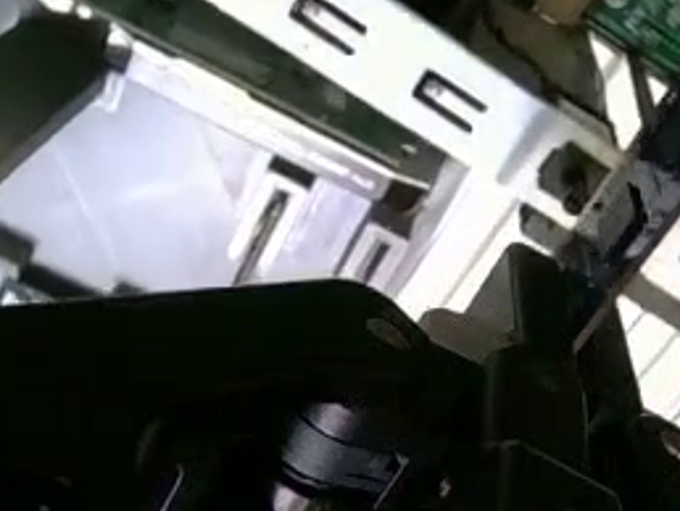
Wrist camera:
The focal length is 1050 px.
Give me the depth of the spot at pixel (183, 101).
The distance between the camera and the spot at pixel (183, 101) comes out to 27.7 centimeters.
How much is the distance from the spot at pixel (183, 101) to the spot at pixel (510, 251)?
The segment joining the spot at pixel (183, 101) and the spot at pixel (510, 251) has a length of 14.8 centimeters.
Of the spot at pixel (596, 338) and the spot at pixel (354, 349), which sits deeper in the scene?
When the spot at pixel (596, 338) and the spot at pixel (354, 349) are compared by camera distance, the farther is the spot at pixel (596, 338).
How far does the spot at pixel (80, 306) lie from the point of view of this shot?
The depth of the spot at pixel (80, 306) is 9.6 centimeters.
Along the viewing direction, how far away is the spot at pixel (510, 251)?
The camera is separated from the spot at pixel (510, 251) by 14.9 centimeters.
Verify: the spot at pixel (83, 428) has smaller depth from the camera than the spot at pixel (238, 214).
yes
